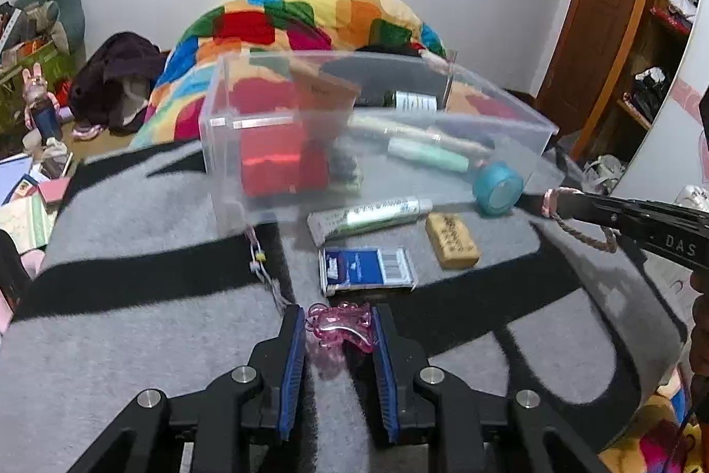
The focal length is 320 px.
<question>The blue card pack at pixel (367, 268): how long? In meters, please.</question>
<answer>about 0.050 meters</answer>
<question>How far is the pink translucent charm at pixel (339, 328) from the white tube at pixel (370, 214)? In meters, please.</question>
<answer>about 0.093 meters</answer>
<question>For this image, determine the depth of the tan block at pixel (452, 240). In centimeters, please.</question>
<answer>about 18.7 centimeters</answer>
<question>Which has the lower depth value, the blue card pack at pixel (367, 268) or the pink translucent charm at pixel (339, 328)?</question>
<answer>the pink translucent charm</answer>
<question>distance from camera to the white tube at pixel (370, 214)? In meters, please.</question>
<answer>about 0.197 meters</answer>
